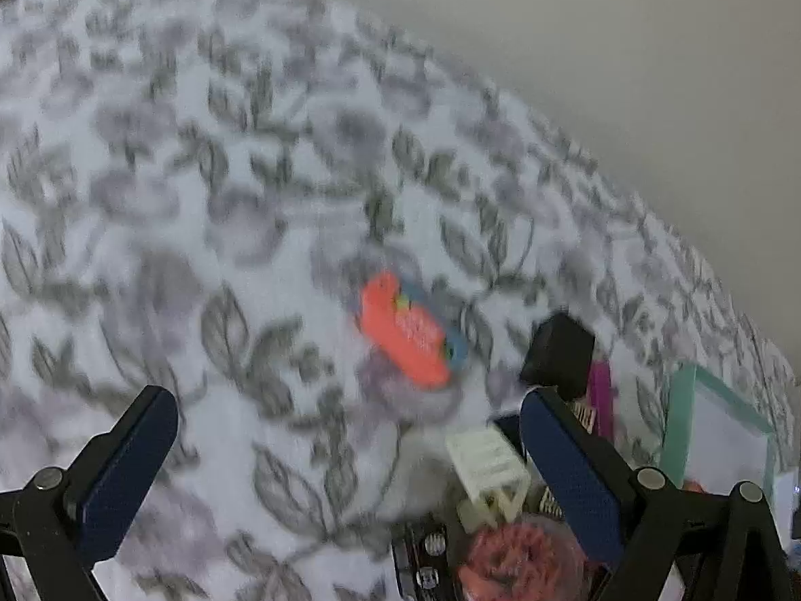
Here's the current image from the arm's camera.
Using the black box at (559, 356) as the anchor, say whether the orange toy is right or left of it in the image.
left
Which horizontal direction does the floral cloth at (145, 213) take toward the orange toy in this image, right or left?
right
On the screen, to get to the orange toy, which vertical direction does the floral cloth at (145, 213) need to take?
down
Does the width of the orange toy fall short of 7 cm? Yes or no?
yes
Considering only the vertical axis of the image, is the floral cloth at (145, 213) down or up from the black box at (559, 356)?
up
